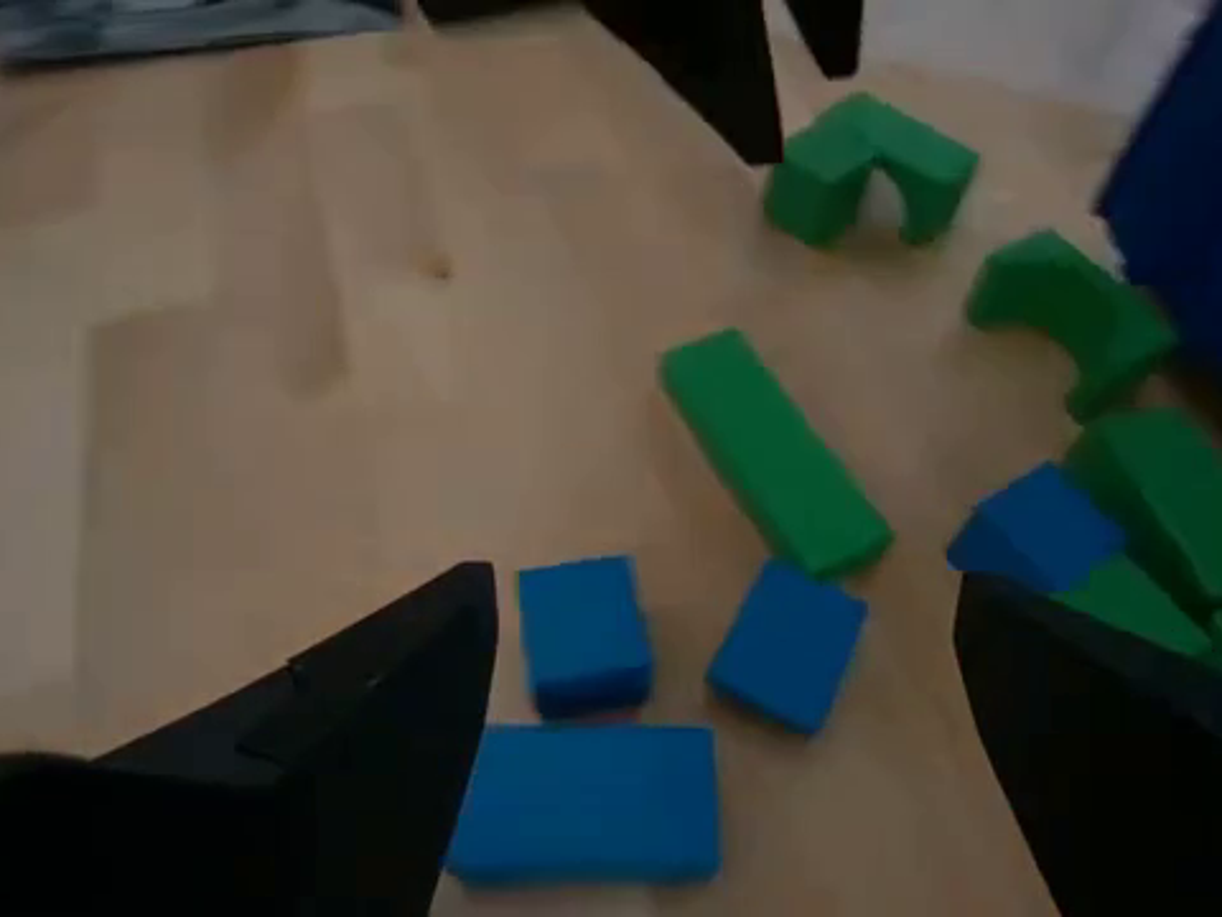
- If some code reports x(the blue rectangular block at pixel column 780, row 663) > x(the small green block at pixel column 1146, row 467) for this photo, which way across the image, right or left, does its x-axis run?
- left
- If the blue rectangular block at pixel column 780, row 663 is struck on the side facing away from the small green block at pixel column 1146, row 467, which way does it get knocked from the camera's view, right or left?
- right
